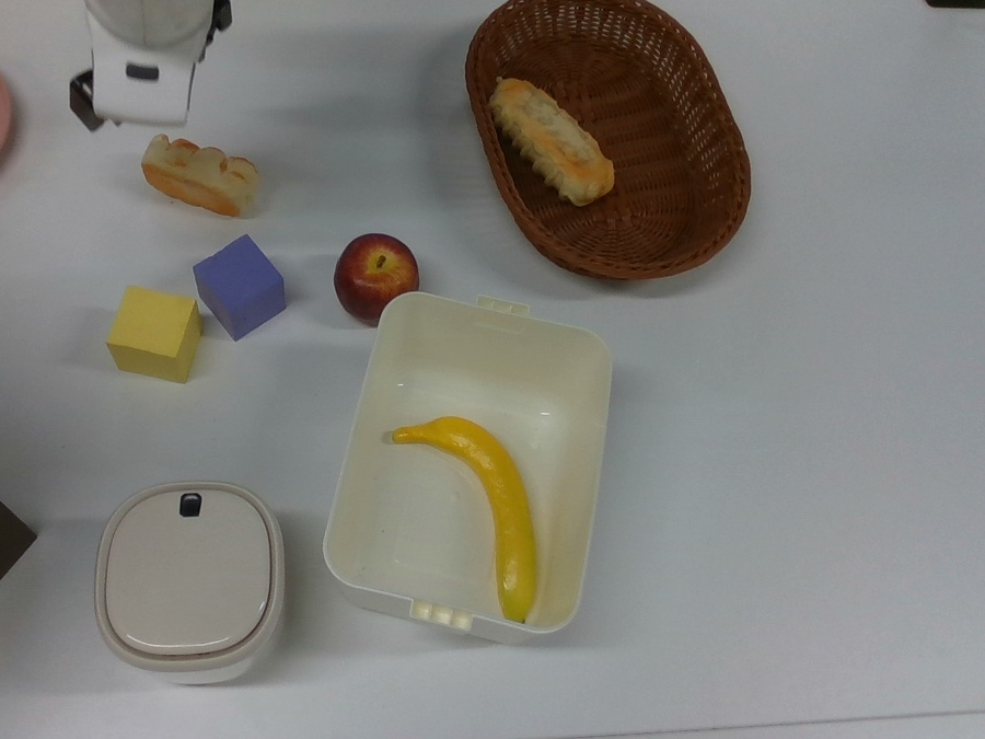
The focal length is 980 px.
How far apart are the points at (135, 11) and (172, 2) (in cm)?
2.6
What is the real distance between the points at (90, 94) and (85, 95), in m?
0.005
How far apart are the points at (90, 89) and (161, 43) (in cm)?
12.8
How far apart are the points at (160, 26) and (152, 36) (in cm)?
1.2
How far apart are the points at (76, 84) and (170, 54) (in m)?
0.129
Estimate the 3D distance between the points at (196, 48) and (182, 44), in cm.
1.0
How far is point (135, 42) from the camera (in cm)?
64.4
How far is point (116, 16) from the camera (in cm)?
62.1
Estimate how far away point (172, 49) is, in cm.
65.8
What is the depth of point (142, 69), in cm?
65.8
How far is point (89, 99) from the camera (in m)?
0.751
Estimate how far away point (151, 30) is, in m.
0.629
